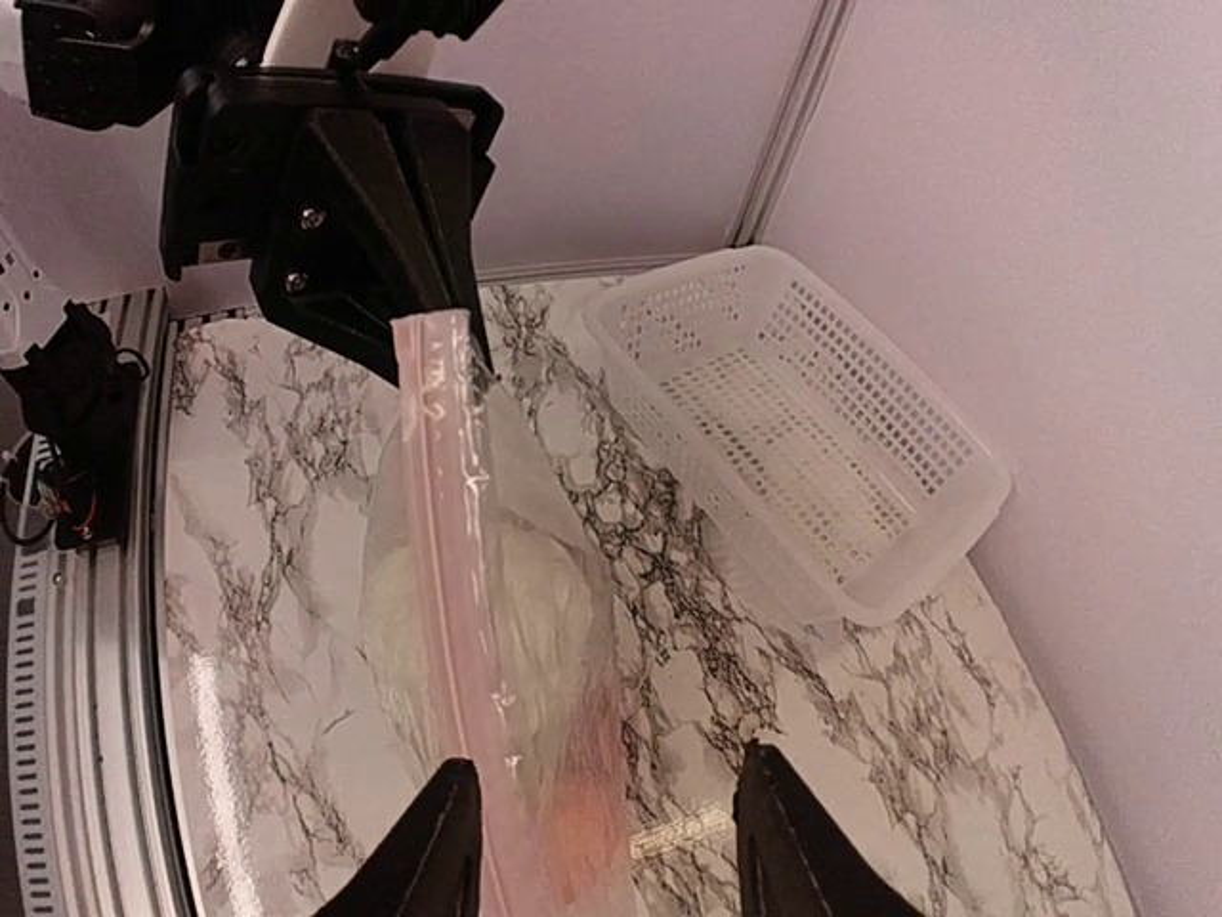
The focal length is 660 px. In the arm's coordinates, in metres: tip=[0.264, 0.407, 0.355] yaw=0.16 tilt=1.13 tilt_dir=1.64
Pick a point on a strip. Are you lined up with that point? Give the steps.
Strip: pixel (447, 535)
Going straight down, the gripper lands at: (495, 868)
Error right in the image ≈ -0.028 m
Error up in the image ≈ 0.048 m
Image right, in the arm's axes = (cos(yaw), sin(yaw)) = (cos(0.16), sin(0.16)) = (0.987, 0.159)
Image up, in the arm's axes = (-sin(yaw), cos(yaw)) = (-0.159, 0.987)
Move = error right * image right + error up * image up = -0.028 * (0.987, 0.159) + 0.048 * (-0.159, 0.987) = (-0.035, 0.043) m
Goal = tip + move = (0.264, 0.407) + (-0.035, 0.043) = (0.229, 0.450) m
Distance to move = sqrt((-0.035)^2 + 0.043^2) = 0.055 m
Lined up (within 0.02 m)? 0.055 >= 0.02, so no
